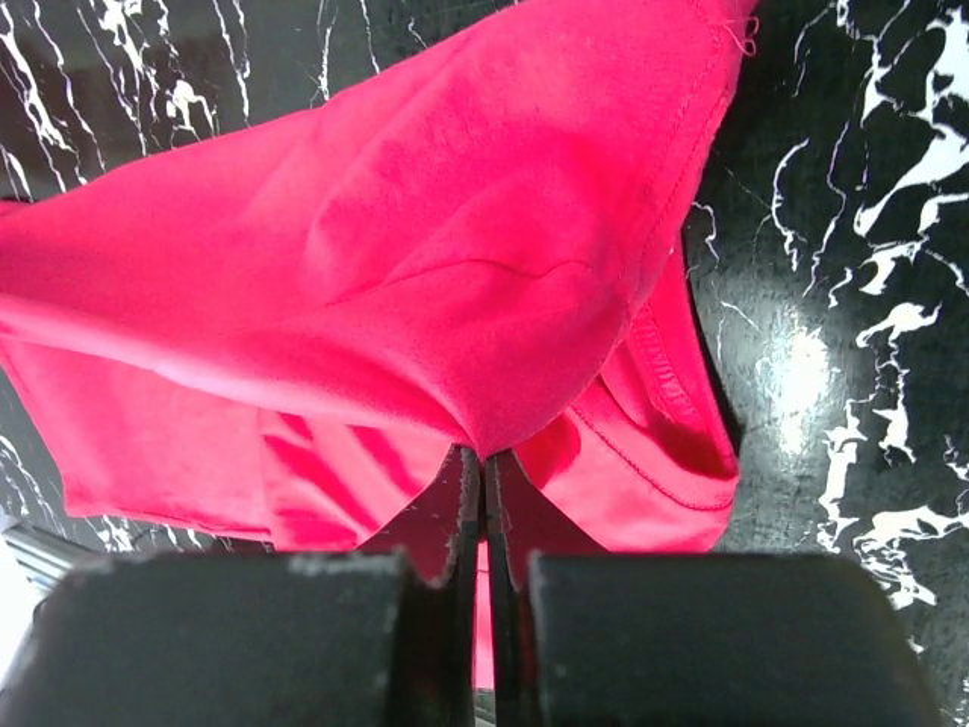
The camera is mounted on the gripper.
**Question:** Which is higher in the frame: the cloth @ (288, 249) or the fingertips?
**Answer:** the cloth @ (288, 249)

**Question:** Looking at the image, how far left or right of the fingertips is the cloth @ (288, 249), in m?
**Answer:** left 0.082 meters

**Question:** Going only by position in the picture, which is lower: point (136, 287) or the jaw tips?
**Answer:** the jaw tips

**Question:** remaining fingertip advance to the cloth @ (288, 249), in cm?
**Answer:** 11.6 centimeters

